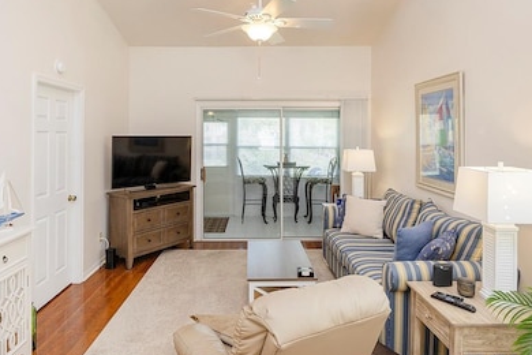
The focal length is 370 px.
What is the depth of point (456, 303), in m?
2.09
